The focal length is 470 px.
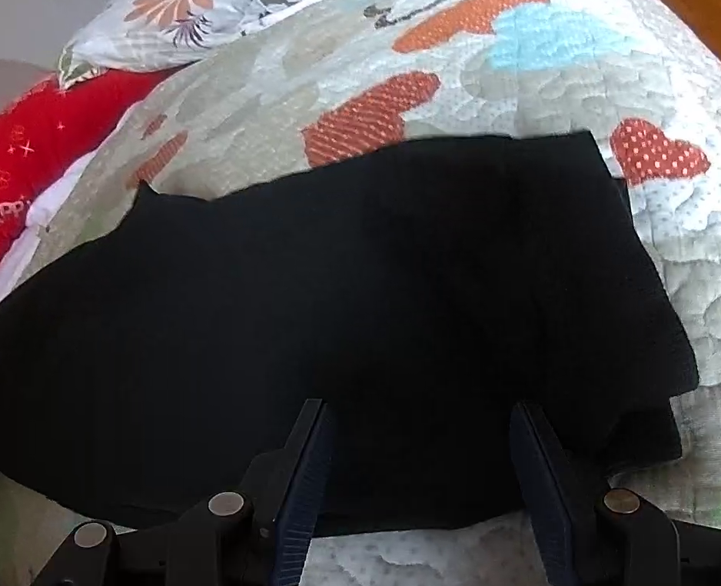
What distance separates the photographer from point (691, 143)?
163mm

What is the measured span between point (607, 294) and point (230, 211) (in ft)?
0.661

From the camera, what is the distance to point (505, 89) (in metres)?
0.227

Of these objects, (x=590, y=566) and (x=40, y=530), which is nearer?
(x=590, y=566)

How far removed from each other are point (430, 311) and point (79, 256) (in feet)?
1.006

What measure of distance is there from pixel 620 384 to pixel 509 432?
1.31 inches

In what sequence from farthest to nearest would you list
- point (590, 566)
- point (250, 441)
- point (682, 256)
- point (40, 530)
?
point (40, 530) > point (250, 441) > point (682, 256) > point (590, 566)

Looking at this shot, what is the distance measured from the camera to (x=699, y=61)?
236 mm

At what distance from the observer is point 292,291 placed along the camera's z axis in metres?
0.196

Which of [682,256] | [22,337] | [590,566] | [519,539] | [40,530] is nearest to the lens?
[590,566]

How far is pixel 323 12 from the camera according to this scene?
507mm

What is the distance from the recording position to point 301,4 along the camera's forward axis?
0.616 meters

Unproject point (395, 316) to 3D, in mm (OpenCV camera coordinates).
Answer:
(12, 8, 162)

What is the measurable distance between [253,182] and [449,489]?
23.9 cm

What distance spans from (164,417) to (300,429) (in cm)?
11.7

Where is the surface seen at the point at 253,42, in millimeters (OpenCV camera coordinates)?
(-146, -322, 546)

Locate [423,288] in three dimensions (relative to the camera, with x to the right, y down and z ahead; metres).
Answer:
(0.021, -0.002, 0.162)

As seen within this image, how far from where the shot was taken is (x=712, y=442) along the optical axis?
0.093 m

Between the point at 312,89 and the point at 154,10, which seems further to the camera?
the point at 154,10

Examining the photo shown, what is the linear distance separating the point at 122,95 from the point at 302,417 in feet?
2.949

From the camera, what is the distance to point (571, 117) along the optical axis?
193mm

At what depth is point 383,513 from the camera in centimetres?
12.6

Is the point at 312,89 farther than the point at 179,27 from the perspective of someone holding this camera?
No
